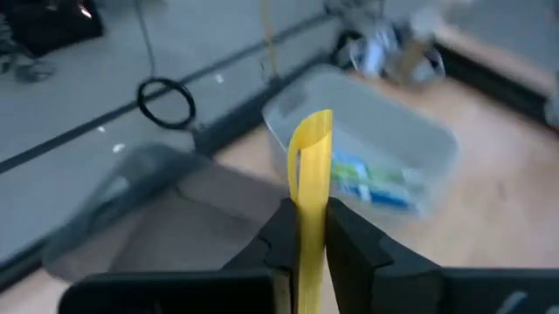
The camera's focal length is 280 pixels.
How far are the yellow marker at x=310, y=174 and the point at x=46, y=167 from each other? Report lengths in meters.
About 1.470 m.

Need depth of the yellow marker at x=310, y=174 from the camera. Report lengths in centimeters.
About 9.4 cm.

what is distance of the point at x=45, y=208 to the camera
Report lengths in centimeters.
About 107.1 cm.

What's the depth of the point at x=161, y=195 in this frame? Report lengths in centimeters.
About 33.6 cm.

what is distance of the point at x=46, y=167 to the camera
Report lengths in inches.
About 46.2 in.

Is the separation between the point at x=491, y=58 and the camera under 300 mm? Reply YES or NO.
NO.

